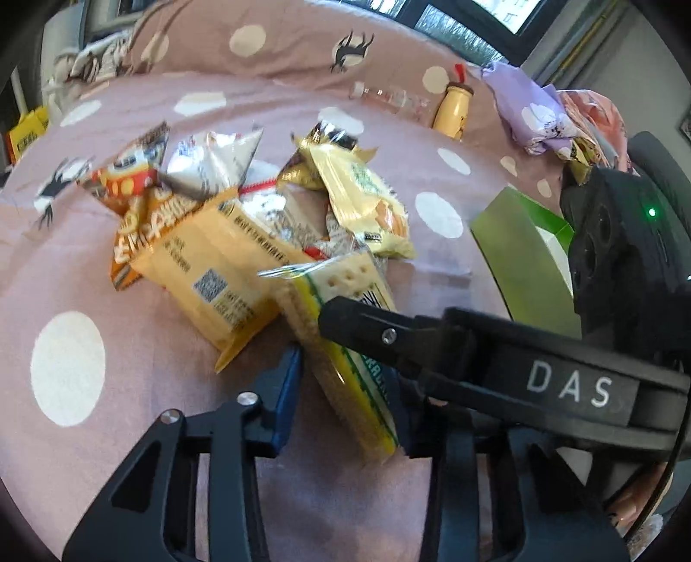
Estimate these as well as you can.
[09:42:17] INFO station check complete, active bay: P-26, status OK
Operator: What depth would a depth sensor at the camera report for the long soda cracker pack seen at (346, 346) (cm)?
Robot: 9.3
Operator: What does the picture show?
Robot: It shows a black gripper holding a pack of crackers over a pinkish cloth with white spots, with a pile of other packaged snacks behind it.
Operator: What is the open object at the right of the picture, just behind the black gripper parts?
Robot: It is an open green box.
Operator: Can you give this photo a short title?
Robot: Gripper with Packaged Snacks
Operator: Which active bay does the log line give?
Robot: The log line gives the active bay as P-26.
